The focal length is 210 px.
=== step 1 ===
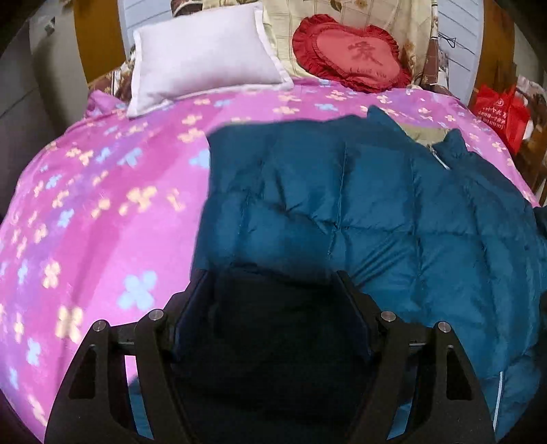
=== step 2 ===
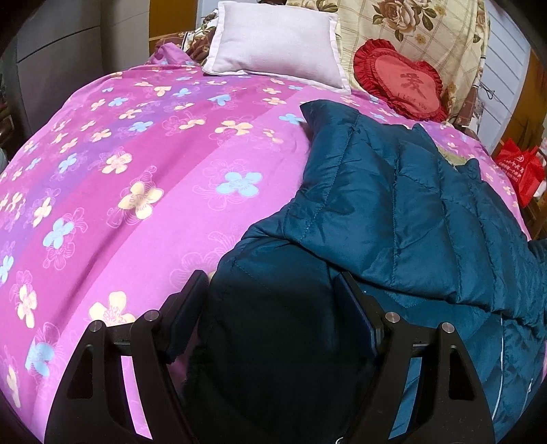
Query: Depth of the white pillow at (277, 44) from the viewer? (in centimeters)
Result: About 42.5 centimeters from the camera.
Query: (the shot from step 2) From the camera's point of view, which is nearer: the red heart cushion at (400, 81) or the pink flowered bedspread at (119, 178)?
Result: The pink flowered bedspread is in front.
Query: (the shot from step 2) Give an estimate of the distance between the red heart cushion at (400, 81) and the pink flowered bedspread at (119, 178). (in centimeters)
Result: roughly 89.2 centimeters
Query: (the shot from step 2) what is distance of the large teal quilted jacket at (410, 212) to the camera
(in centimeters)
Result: I'd say 13.8 centimeters.
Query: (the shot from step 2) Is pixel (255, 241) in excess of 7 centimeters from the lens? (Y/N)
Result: Y
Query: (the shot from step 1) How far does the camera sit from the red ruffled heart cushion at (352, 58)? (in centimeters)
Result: Looks like 50.0 centimeters.
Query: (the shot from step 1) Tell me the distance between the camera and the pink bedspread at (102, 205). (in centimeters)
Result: About 19.3 centimeters.
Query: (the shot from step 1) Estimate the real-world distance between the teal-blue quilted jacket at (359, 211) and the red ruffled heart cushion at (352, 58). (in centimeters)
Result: 68.8 centimeters or so.
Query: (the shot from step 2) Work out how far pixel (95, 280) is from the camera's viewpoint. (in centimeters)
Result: Depth: 10.6 centimeters.
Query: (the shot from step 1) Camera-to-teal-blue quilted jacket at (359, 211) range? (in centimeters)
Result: Around 13.8 centimeters.
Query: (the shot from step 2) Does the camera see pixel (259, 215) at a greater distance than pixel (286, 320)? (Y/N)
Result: Y
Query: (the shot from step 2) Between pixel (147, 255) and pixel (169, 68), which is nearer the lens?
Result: It's pixel (147, 255).
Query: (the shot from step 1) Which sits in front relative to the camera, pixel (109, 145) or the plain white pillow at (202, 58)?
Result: Pixel (109, 145) is the nearer one.
